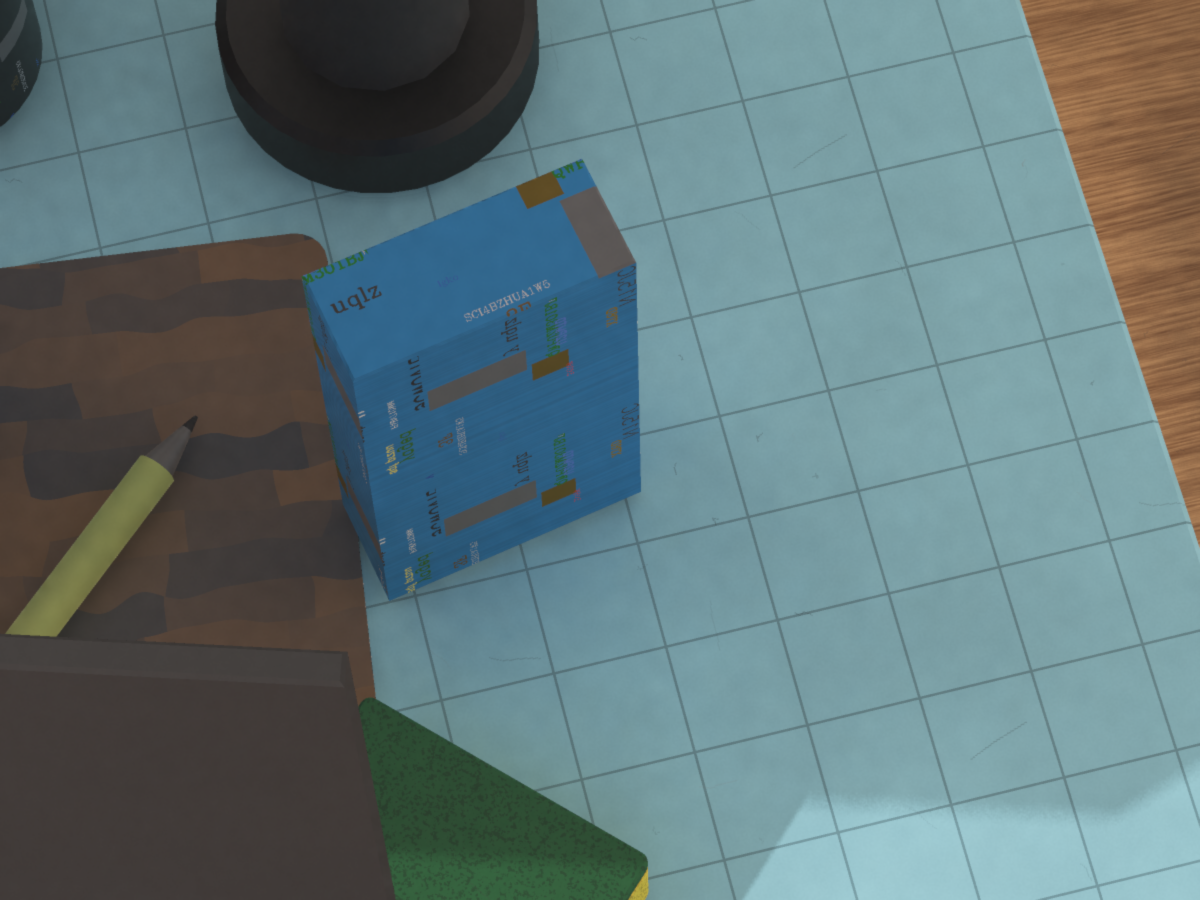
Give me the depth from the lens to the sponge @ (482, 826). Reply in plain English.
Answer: The sponge @ (482, 826) sits about 1.36 metres away.
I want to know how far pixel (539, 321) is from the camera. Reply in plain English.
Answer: Pixel (539, 321) sits about 1.28 metres away.
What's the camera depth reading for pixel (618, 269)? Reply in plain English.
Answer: It's roughly 1.28 metres from the lens.
